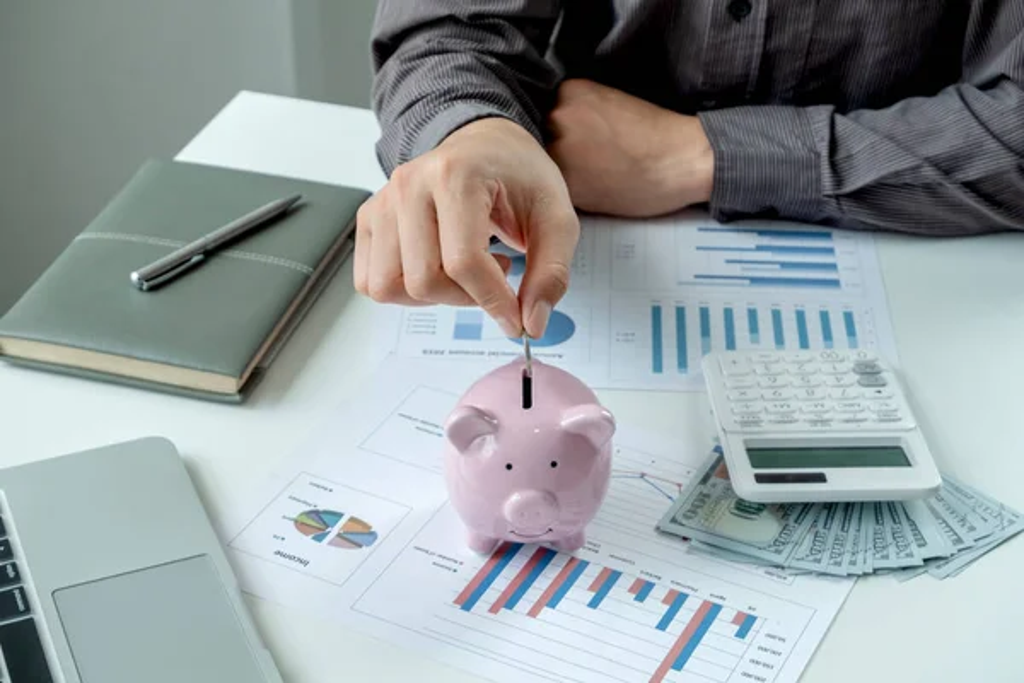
Operator: Judging by the image, how wide do you think the pen clip is?
Robot: 0.4 centimetres
Operator: Grasp planning: width of the pen at 207,245?
Robot: 0.9 centimetres
Operator: width check, the pink piggy bank vs 10 centimetres: is it wider
Robot: no
